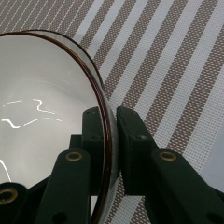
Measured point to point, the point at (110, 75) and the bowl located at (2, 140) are 4.3 inches apart.
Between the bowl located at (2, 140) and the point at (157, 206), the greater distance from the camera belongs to the bowl located at (2, 140).
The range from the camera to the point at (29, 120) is 6.5 inches.
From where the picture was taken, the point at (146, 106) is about 6.4 inches away.
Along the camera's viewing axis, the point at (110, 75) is 7.0 inches out.
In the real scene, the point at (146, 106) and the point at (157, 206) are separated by 4.0 inches, point to point.
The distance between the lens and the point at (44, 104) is 6.4 inches.
